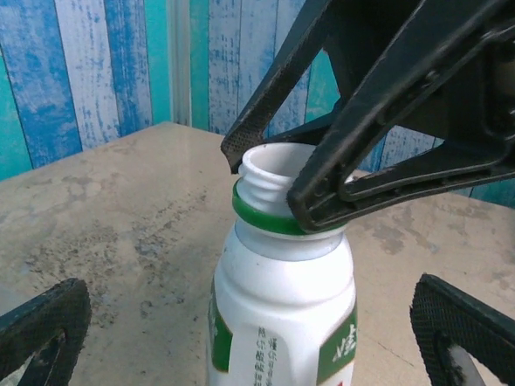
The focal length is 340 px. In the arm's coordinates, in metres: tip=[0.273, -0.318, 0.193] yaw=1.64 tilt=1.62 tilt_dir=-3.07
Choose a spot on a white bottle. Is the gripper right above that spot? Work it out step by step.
White bottle: pixel (282, 318)
Going straight down, the gripper lands at: (245, 372)
Error right in the image ≈ 0.010 m
Error up in the image ≈ 0.003 m
Image right, in the arm's axes = (cos(yaw), sin(yaw)) = (cos(1.64), sin(1.64)) = (-0.069, 0.998)
Image up, in the arm's axes = (-sin(yaw), cos(yaw)) = (-0.998, -0.069)
Move = error right · image right + error up · image up = 0.010 · (-0.069, 0.998) + 0.003 · (-0.998, -0.069) = (-0.004, 0.010) m
New position = tip + move = (0.273, -0.318) + (-0.004, 0.010) = (0.269, -0.308) m
Length of the move = √((-0.004)² + 0.010²) = 0.011 m
Lined up (within 0.02 m)? 0.011 < 0.02, so yes
